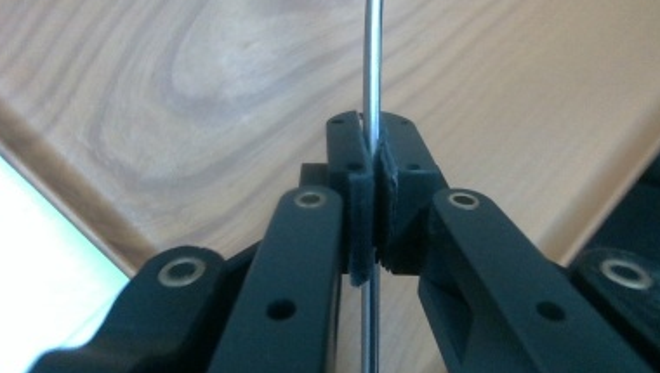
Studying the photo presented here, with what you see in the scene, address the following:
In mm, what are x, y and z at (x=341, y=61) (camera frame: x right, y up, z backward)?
(4, 46, -139)

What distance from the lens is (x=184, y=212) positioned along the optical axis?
0.127 m

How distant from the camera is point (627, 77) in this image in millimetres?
164

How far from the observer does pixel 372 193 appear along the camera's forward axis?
8.7cm

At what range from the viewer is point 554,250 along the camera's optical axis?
0.479ft

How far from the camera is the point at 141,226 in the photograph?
12.4cm

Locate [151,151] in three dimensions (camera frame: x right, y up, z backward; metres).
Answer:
(-0.059, 0.011, -0.126)

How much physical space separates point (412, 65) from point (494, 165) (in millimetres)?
52

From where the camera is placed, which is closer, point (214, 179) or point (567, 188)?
point (214, 179)

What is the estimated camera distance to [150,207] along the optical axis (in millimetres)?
125

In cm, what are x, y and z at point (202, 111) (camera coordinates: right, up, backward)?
(-4.3, 2.5, -12.9)

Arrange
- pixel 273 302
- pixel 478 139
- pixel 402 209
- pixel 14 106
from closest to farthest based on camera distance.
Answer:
pixel 273 302 → pixel 402 209 → pixel 14 106 → pixel 478 139

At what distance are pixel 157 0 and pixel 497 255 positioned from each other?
0.431ft

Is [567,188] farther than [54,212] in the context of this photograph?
Yes

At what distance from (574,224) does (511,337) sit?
12.2 cm

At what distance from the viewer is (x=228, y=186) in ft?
0.426

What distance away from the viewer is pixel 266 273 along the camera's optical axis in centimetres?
6.1

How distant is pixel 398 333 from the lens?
0.138m

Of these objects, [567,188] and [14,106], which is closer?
[14,106]

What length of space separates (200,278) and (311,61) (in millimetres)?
97

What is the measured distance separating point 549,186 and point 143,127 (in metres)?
0.157

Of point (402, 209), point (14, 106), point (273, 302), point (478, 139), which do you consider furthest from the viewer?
point (478, 139)

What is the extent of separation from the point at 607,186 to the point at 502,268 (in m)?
0.125
